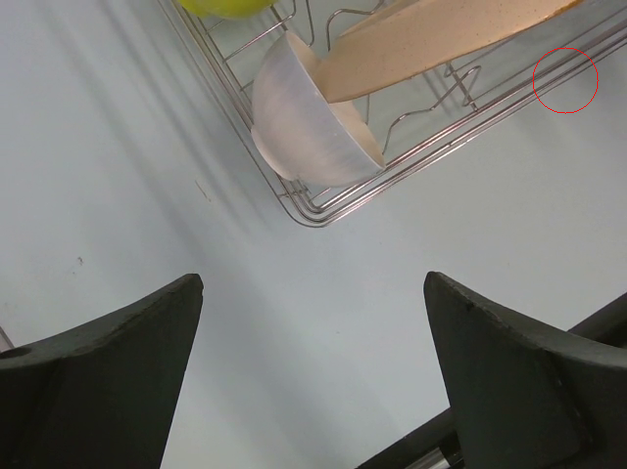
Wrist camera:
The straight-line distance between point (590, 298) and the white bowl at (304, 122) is 336 mm.
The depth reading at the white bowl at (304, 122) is 231 mm.
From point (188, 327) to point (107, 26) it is 359 mm.
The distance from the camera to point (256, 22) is 359 mm.
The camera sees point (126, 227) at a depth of 366 mm.
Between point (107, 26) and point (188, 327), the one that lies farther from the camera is point (107, 26).
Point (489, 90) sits 362 mm from the camera.
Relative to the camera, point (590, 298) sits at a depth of 372 mm.
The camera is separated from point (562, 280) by 371 mm.
